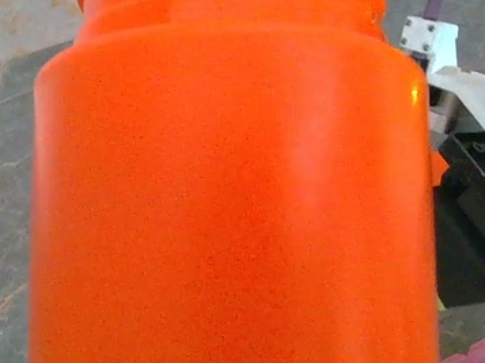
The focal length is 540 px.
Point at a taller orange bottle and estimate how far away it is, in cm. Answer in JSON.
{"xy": [232, 344], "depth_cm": 5.1}
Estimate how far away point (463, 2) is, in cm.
59.0
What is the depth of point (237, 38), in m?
0.051
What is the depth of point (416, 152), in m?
0.060
